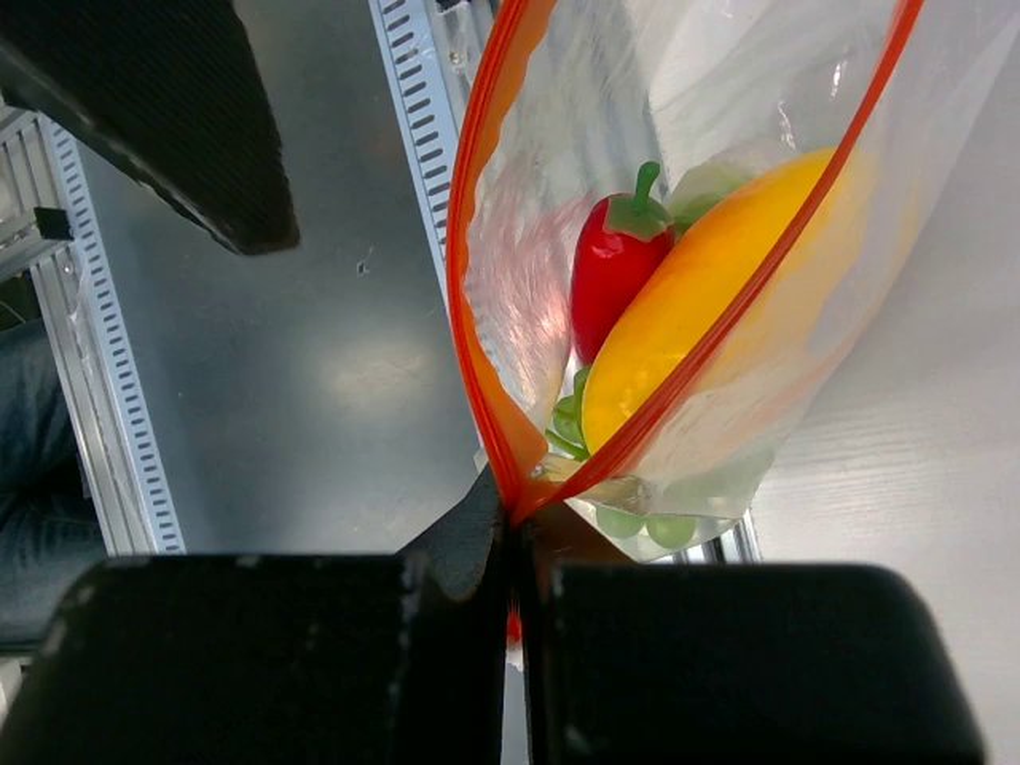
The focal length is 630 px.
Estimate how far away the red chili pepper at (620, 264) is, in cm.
23.9
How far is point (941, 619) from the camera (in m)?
0.323
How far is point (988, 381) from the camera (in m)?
0.299
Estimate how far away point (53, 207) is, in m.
0.520
